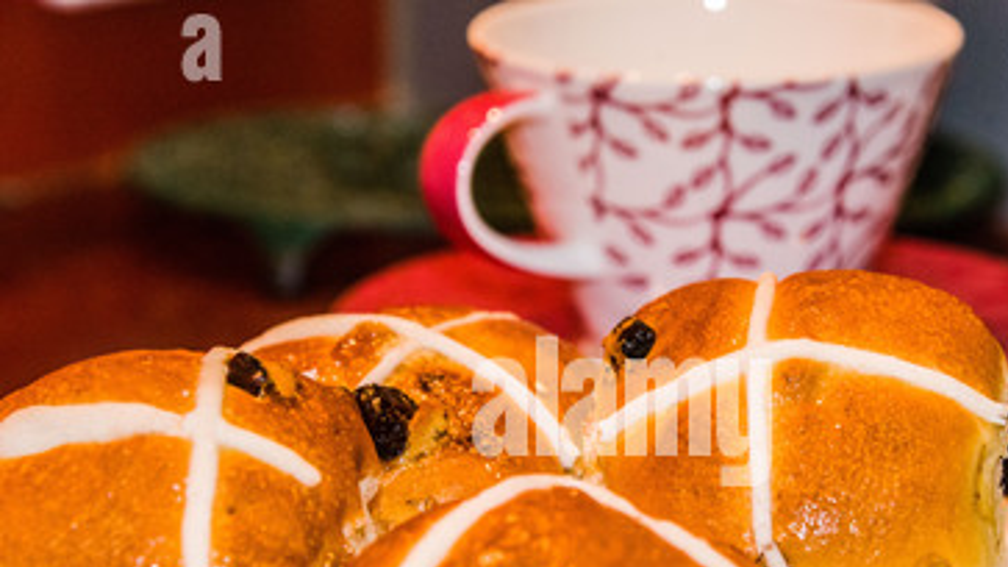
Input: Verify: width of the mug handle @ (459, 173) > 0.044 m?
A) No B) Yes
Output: A
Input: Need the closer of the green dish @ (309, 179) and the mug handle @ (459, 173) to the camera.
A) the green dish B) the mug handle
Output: B
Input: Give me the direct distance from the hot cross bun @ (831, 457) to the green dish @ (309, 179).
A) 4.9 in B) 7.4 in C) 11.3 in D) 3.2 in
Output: C
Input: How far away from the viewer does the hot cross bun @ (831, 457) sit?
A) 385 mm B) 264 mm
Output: A
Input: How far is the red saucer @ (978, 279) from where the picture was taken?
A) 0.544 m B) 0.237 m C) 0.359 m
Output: A
